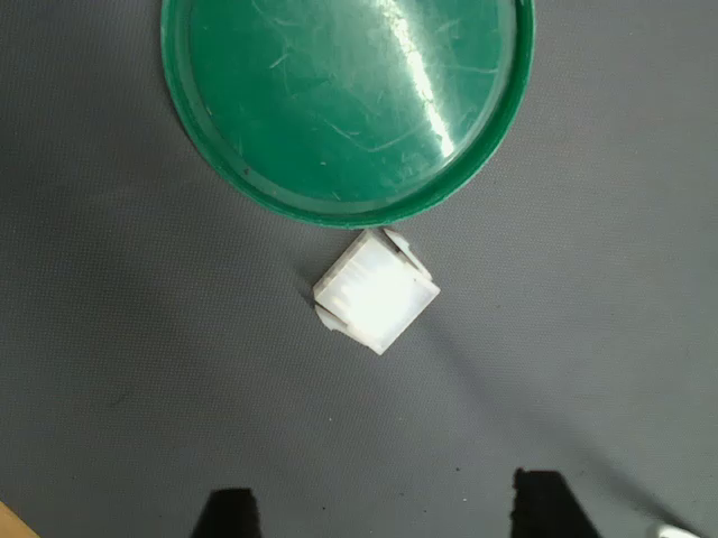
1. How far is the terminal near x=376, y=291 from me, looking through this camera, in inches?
About 7.1 inches from the camera.
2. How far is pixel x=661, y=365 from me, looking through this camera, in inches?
About 8.2 inches from the camera.
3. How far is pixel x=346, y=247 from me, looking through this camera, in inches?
About 7.3 inches from the camera.
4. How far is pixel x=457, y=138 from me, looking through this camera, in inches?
About 6.9 inches from the camera.
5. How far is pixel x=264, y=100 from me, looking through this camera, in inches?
About 6.5 inches from the camera.
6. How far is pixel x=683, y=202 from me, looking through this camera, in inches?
About 7.6 inches from the camera.
